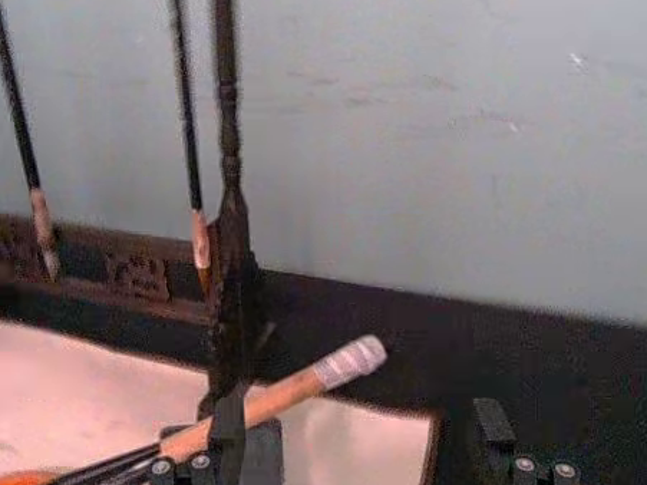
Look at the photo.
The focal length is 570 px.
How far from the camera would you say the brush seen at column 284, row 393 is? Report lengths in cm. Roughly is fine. 27 cm
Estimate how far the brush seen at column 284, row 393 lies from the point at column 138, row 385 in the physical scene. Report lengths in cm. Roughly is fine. 17 cm
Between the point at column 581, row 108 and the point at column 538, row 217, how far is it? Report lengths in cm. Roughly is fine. 9 cm
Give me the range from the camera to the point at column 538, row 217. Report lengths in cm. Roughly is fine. 45 cm
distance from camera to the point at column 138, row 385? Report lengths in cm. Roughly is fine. 40 cm
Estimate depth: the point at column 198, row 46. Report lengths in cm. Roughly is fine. 47 cm
